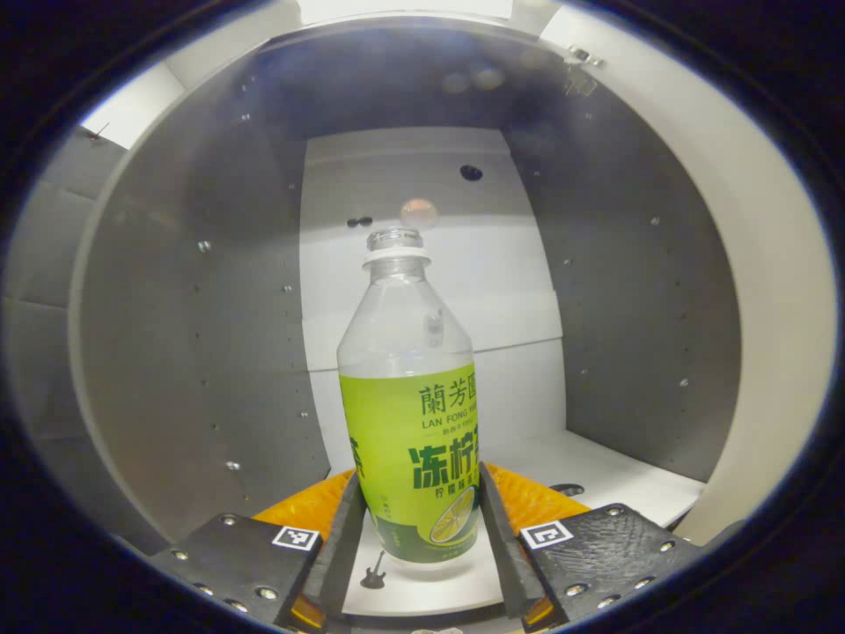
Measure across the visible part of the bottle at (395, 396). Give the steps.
True size ≈ 5.2 cm
Opposite edges: (343, 402), (475, 388)
Size in pixels = √((475 - 343)² + (402 - 388)²) = 133 px
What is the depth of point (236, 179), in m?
0.170
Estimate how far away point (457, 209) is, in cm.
37.3
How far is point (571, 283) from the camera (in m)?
0.320
